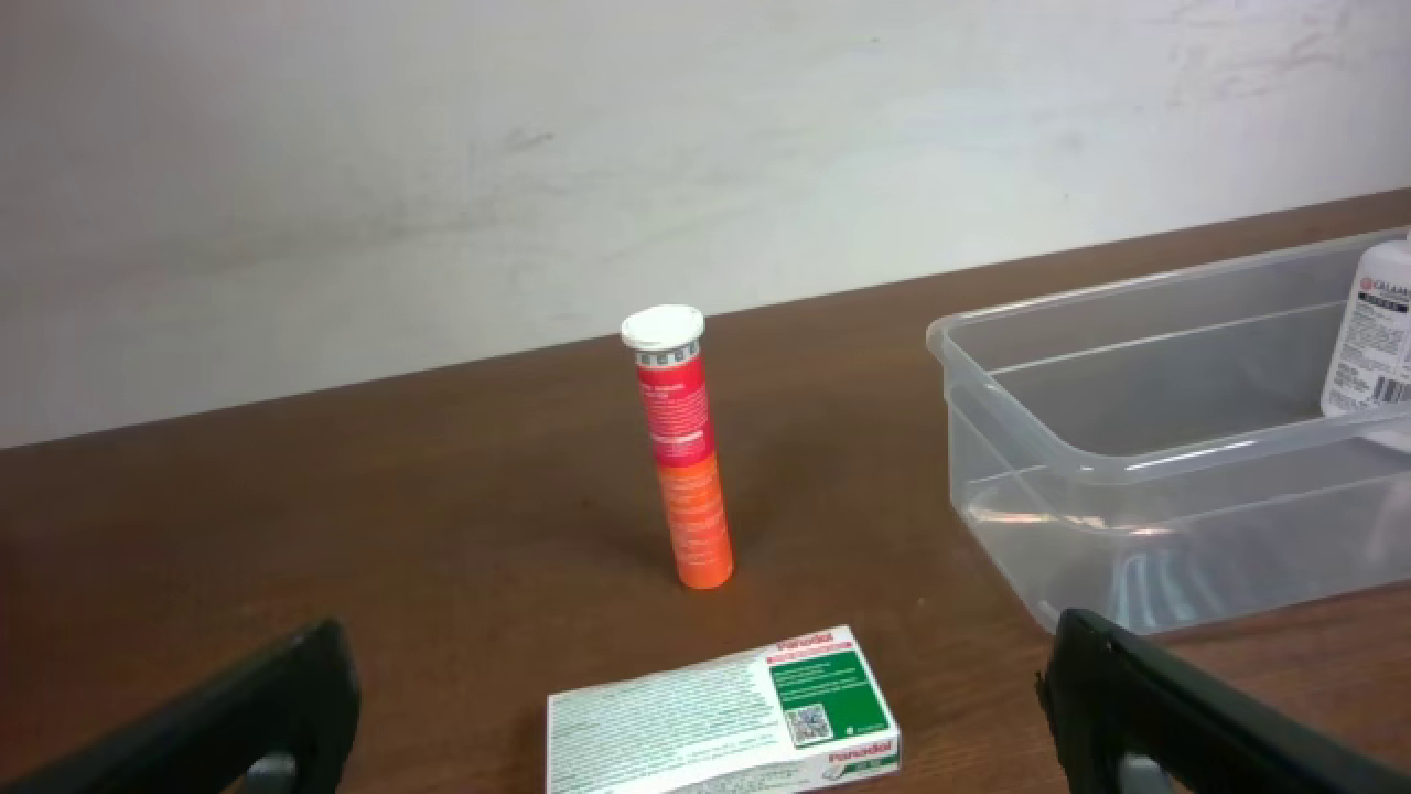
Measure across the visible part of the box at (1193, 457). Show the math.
Real size ≈ 16.1 cm
Opposite edges: (1159, 277), (1224, 617)
Apparent size = √((1224 - 1159)² + (617 - 277)²) = 346 px
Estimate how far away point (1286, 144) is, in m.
0.642
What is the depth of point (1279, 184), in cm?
65.8
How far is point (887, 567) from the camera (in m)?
0.343
